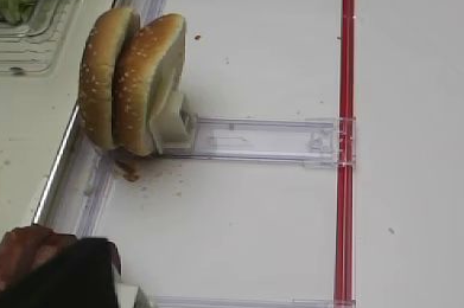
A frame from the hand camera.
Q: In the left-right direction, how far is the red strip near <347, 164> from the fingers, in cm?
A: 2.2 right
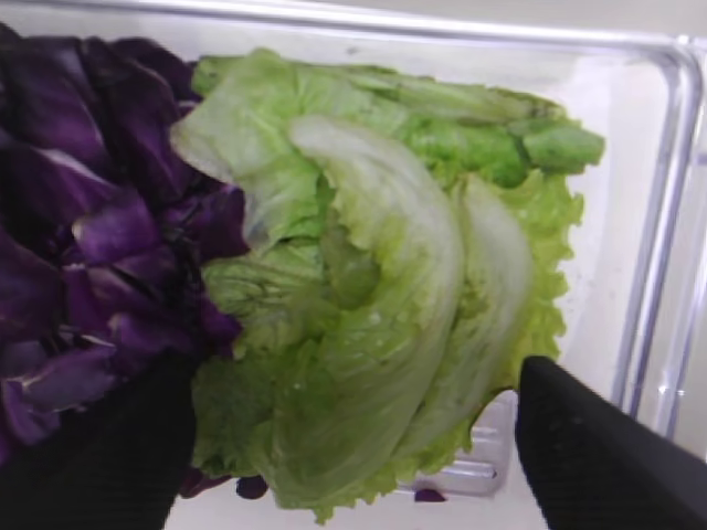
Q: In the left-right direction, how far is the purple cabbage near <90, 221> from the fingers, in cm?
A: 6.3 left
